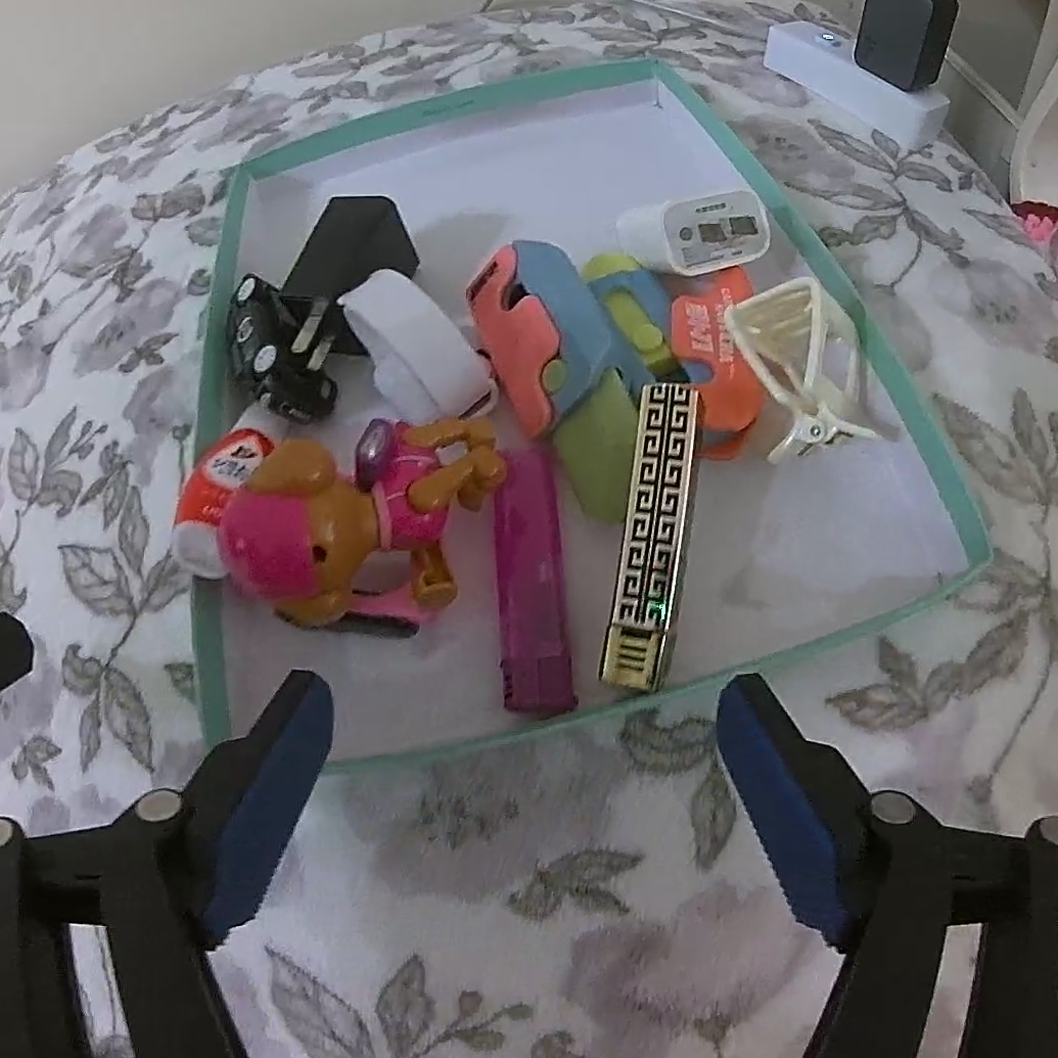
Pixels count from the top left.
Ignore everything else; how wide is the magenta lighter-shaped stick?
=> 19 millimeters
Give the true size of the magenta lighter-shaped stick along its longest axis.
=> 80 millimeters
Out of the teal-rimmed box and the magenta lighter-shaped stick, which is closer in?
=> the magenta lighter-shaped stick
